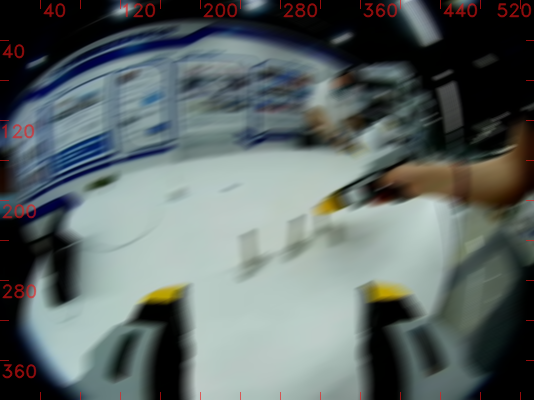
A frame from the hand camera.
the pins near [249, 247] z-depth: 25 centimeters.
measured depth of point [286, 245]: 31 centimeters.
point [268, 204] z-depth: 46 centimeters.
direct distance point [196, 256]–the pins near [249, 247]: 10 centimeters.
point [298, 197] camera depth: 50 centimeters.
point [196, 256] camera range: 28 centimeters.
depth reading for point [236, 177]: 66 centimeters.
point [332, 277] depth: 24 centimeters.
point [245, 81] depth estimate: 188 centimeters.
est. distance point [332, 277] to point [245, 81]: 242 centimeters.
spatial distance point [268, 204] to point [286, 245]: 17 centimeters.
